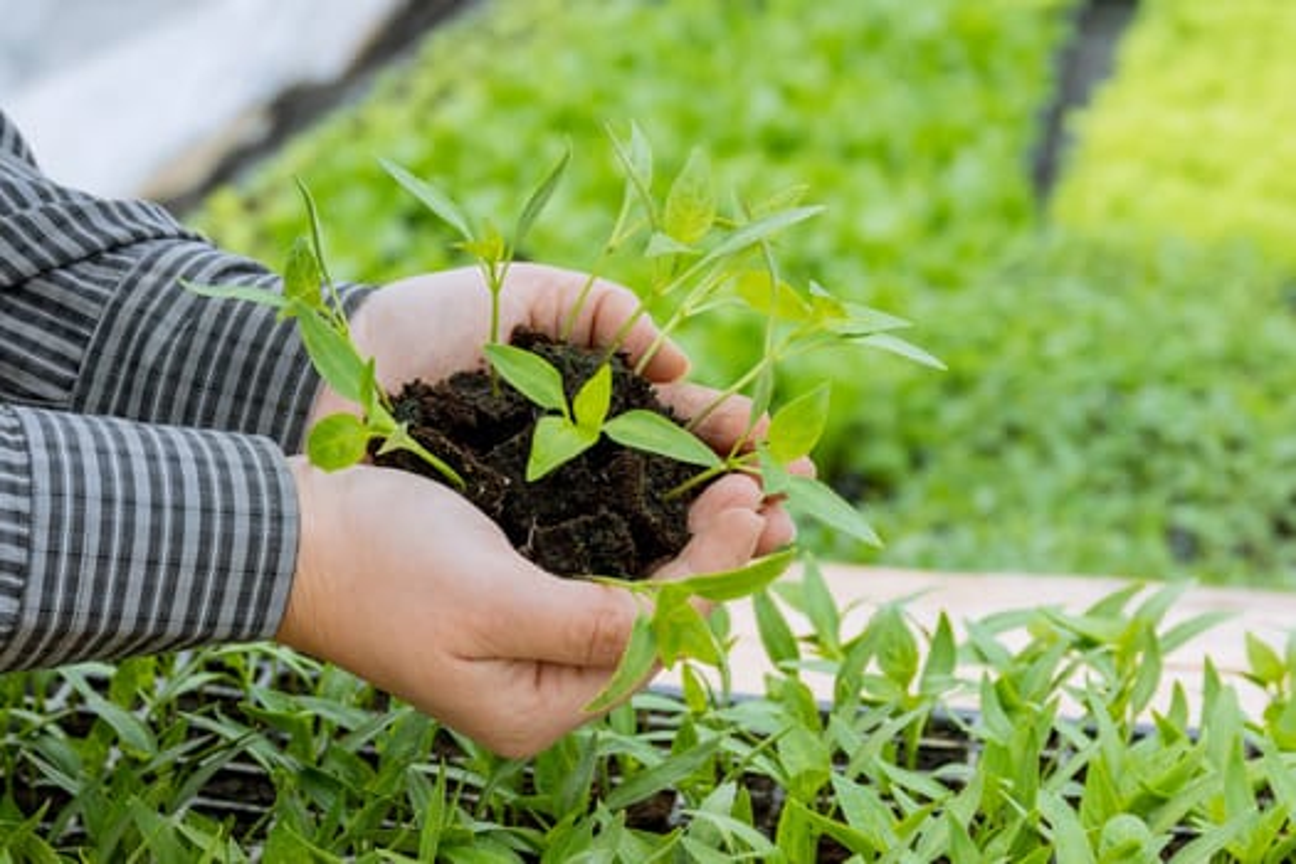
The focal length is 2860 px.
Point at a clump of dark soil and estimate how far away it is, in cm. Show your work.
Location: (569, 497)
Edges: (406, 386), (685, 541)
Size in pixels = sqrt((685 - 406)^2 + (541 - 386)^2) = 319 px
Physical size ≈ 11.0 cm
Distance from the camera = focal length * physical size / size in pixels = 2860 * 11.0 / 319 = 98.6 cm
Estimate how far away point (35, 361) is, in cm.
108.3
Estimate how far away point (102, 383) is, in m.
1.091
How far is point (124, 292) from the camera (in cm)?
109.0
